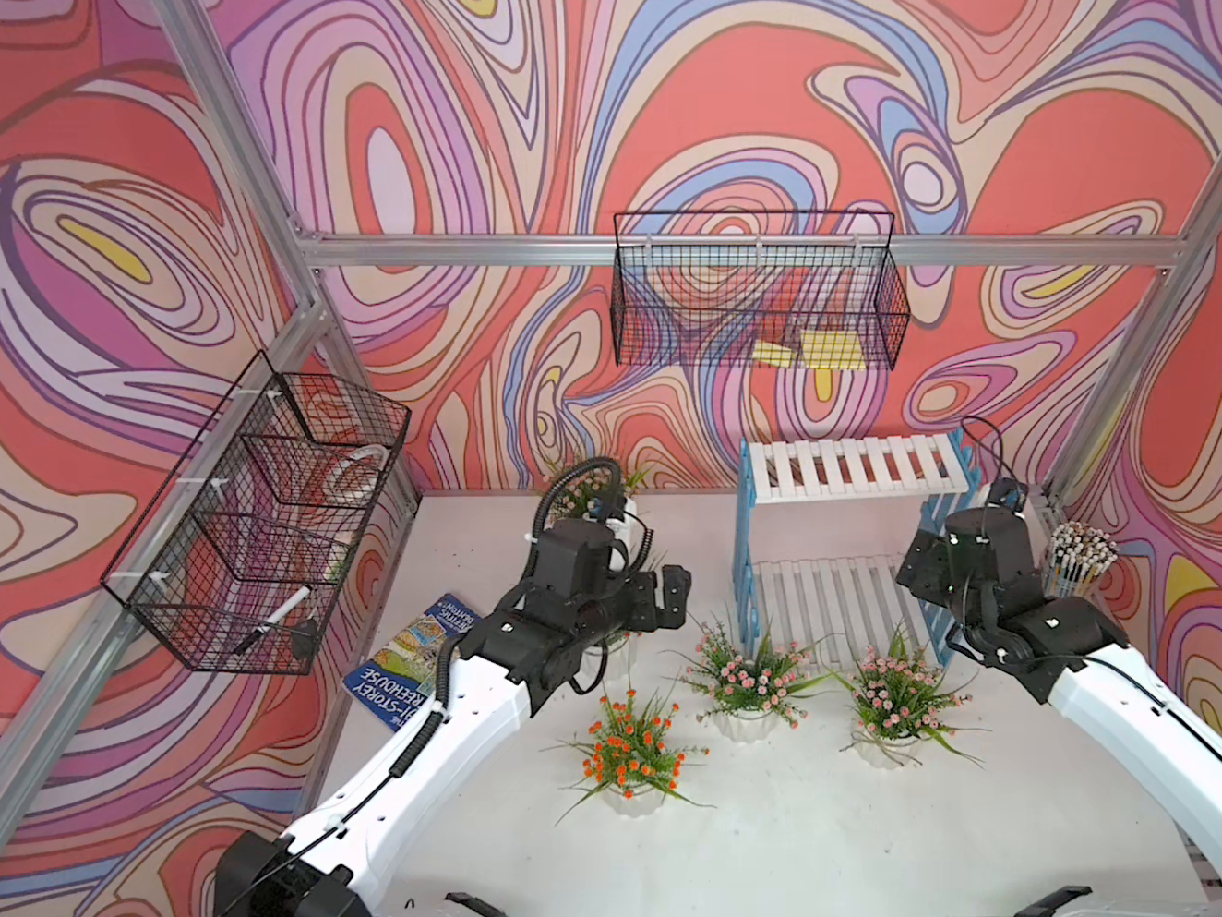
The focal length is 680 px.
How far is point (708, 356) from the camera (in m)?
1.077
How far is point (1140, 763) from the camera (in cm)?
48.4
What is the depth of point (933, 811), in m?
0.875
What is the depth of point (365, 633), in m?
1.085
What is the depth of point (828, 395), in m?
1.129
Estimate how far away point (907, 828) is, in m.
0.855
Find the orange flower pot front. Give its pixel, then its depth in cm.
(626, 763), 74.9 cm
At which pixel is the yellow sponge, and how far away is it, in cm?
(818, 353), 85.0 cm
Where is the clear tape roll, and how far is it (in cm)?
(355, 470), 89.1 cm
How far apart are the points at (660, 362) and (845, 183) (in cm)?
36.7
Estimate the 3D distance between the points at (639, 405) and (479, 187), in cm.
39.0
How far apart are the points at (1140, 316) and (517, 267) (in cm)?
91.2
